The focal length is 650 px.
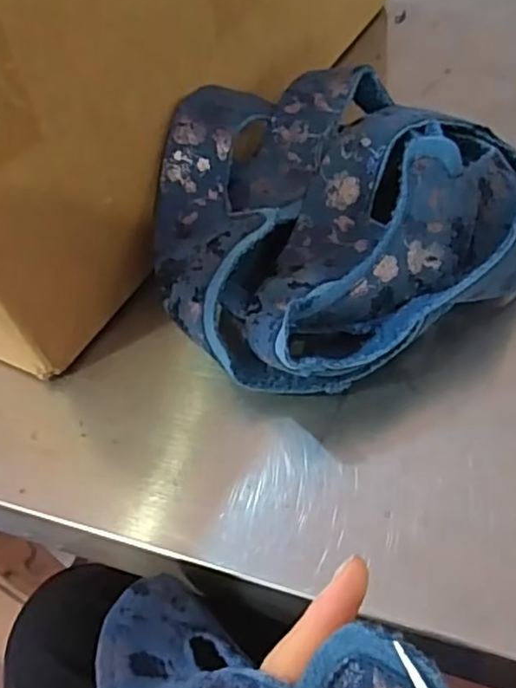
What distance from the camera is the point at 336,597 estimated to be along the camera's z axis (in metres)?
0.20

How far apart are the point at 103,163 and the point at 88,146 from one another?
16mm

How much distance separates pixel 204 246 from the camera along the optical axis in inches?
14.38

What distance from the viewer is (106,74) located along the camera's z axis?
1.110ft

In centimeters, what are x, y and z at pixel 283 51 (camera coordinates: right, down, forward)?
(2.0, -21.9, 49.3)

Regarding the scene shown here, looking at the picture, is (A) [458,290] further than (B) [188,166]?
No

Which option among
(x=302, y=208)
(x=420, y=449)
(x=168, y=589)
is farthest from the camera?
(x=302, y=208)

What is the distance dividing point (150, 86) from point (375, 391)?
210 millimetres

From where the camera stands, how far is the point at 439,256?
0.35m

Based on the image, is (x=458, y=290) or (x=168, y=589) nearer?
(x=168, y=589)

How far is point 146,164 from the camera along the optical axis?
0.39 metres

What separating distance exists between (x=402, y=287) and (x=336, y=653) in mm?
209

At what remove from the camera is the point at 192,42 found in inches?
15.37

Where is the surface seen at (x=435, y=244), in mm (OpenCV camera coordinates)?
(98, -54, 351)

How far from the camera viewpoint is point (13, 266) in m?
0.33

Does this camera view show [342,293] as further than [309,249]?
No

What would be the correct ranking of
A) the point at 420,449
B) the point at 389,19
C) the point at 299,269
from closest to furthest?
1. the point at 420,449
2. the point at 299,269
3. the point at 389,19

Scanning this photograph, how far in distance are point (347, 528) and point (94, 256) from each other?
205mm

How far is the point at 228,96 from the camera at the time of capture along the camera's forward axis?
409 millimetres

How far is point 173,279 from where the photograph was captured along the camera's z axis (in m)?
0.36

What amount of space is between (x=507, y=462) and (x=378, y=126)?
234 millimetres

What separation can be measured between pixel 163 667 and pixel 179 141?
282mm

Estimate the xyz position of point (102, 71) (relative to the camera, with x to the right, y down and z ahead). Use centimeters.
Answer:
(-7.6, -13.5, 33.5)
